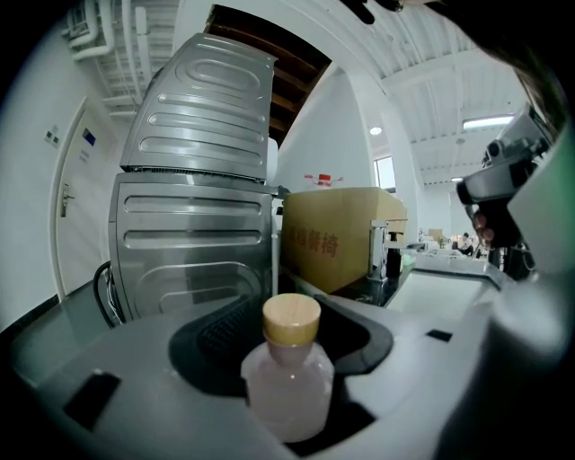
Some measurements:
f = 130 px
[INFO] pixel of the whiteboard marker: Can't see any whiteboard marker
